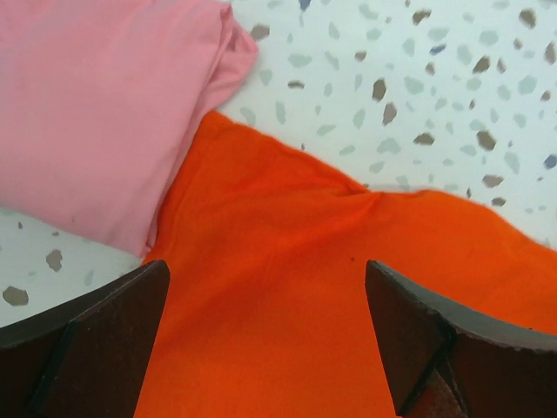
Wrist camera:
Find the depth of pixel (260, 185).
Roughly 28.5 centimetres.

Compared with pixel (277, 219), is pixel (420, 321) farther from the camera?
No.

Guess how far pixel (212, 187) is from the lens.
Roughly 27.8 centimetres.

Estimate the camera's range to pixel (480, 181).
Roughly 31.2 centimetres.

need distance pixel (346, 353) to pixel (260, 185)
Roughly 16.2 centimetres.

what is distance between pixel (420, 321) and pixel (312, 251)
Roughly 19.9 centimetres.

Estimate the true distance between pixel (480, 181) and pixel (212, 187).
Roughly 24.3 centimetres.

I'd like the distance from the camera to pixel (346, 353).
Roughly 29.2 centimetres.

